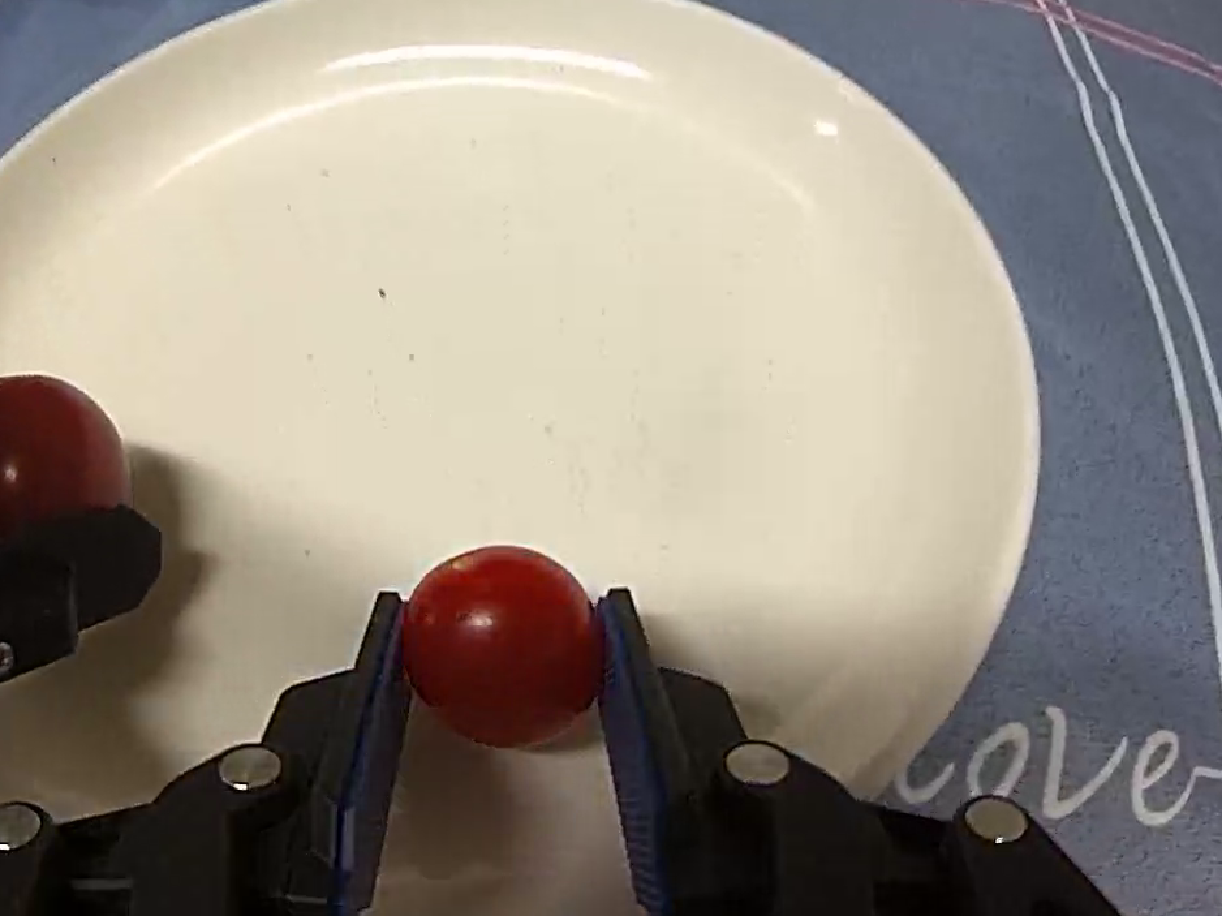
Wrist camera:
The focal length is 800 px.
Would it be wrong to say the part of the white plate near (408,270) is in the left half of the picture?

no

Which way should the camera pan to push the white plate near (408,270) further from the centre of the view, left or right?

right

